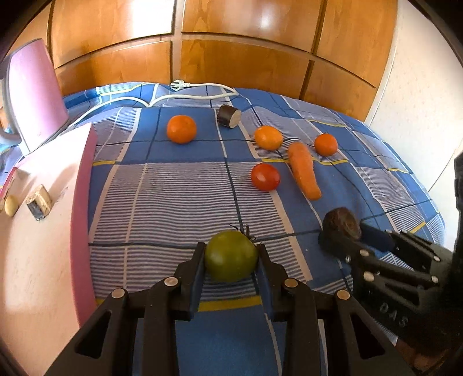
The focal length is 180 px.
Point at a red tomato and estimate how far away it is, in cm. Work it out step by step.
Position in the image: (265, 176)
Edges: (250, 174), (280, 180)
Size in the image = sqrt((280 - 250)^2 + (180 - 174)^2) = 31 px
Actual size ≈ 3.1 cm
Depth = focal length * actual size / size in the image = 180 * 3.1 / 31 = 18.0 cm
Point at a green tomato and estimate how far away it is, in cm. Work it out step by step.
Position in the image: (231, 254)
Edges: (204, 254), (257, 254)
Size in the image = 257 - 204 = 53 px
Actual size ≈ 3.2 cm
Depth = focal length * actual size / size in the image = 180 * 3.2 / 53 = 10.9 cm
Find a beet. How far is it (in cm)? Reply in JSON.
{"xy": [343, 223], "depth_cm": 12.7}
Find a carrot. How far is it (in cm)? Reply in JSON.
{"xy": [304, 171], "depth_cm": 18.4}
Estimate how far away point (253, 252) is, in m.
0.105
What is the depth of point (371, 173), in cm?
25.1
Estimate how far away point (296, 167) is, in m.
0.191
